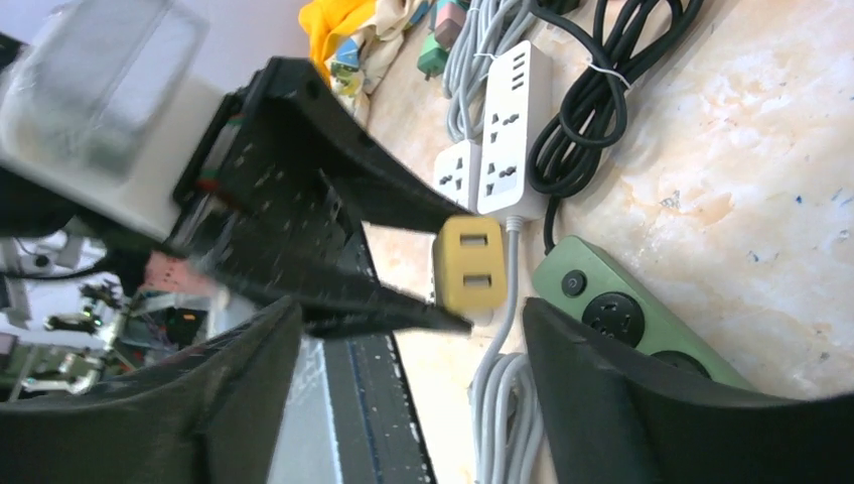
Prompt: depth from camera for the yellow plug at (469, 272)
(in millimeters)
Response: around 184 millimeters

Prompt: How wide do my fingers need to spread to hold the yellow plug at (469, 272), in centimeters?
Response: around 3.0 centimeters

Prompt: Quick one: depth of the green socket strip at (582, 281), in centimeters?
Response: around 26.2 centimeters

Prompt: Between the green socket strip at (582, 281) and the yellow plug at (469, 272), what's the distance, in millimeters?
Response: around 109 millimeters

